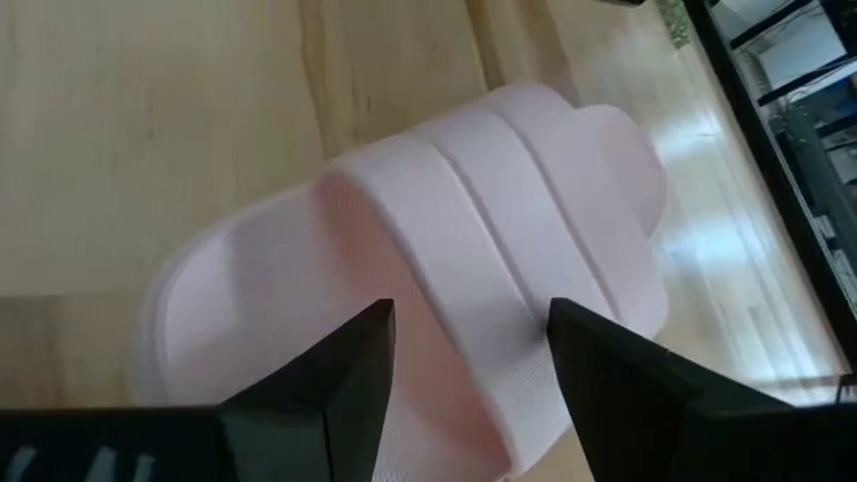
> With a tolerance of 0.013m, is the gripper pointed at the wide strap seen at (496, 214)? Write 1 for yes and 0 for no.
0
